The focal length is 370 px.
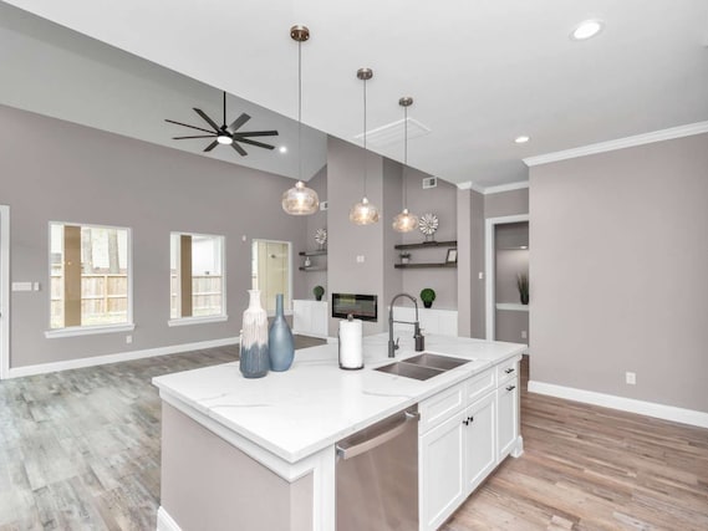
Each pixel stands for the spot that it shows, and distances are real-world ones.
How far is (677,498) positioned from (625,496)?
31cm

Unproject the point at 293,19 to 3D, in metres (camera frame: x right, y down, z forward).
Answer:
(-0.31, -1.26, 1.85)

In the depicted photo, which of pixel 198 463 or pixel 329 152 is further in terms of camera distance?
pixel 329 152

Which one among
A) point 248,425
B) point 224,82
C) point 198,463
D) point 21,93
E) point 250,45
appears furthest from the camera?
point 21,93

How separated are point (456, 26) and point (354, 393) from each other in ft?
6.39

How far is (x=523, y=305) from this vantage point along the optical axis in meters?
6.07

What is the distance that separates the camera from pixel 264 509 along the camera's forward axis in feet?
4.15

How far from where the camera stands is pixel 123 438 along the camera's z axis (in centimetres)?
297

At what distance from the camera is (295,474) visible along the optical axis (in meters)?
1.14

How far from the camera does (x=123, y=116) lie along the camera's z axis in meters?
5.22

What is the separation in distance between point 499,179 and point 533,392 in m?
2.80

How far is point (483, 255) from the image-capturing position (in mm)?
5774

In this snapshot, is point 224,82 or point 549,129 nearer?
point 224,82

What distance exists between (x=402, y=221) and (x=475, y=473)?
6.21 ft

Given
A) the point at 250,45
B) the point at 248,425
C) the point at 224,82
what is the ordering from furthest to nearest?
the point at 224,82 > the point at 250,45 > the point at 248,425

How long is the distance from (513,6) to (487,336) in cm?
480

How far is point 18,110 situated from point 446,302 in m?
6.65

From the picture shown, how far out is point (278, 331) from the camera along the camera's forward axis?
1.91m

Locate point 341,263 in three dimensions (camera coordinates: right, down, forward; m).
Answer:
(-0.24, -0.05, 6.70)

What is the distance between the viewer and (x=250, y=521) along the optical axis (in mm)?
1316

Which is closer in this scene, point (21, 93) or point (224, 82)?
point (224, 82)

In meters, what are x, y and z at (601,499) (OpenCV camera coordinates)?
(1.50, 1.42, 2.29)

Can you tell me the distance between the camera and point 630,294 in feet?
12.1
